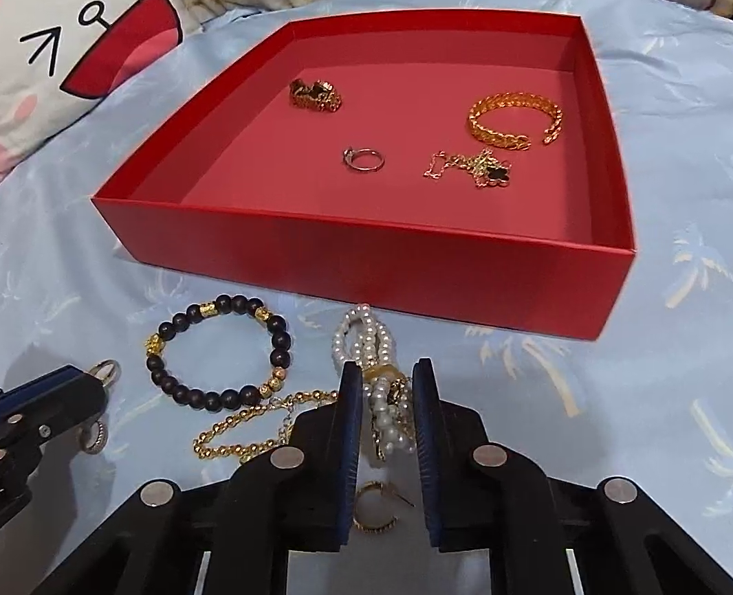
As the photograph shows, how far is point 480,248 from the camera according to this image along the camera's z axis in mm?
125

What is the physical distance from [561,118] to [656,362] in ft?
0.551

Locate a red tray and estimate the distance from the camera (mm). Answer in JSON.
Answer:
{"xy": [358, 255], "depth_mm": 147}

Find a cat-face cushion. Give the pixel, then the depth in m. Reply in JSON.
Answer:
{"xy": [63, 42], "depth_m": 0.363}

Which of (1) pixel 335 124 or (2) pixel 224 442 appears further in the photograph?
(1) pixel 335 124

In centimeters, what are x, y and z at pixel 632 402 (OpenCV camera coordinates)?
(9.4, 3.9, 12.7)

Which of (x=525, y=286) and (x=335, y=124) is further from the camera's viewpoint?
(x=335, y=124)

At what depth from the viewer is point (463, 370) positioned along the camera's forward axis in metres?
0.150

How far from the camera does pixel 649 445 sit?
116mm

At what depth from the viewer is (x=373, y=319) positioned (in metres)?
0.159

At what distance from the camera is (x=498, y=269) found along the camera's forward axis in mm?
130

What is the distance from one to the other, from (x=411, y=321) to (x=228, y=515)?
0.114 m

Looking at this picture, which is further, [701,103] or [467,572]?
[701,103]

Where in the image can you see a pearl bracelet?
[368, 352]

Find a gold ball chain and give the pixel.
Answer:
[249, 427]

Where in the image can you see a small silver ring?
(362, 160)

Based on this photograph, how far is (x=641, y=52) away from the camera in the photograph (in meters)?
0.251

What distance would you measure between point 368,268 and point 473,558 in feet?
0.344

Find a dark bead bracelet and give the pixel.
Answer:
[217, 352]

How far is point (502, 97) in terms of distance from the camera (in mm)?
245

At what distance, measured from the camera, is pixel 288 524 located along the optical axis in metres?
0.068

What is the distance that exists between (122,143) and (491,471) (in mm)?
409

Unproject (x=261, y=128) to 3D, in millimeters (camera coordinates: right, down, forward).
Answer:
(-78, -123, 287)
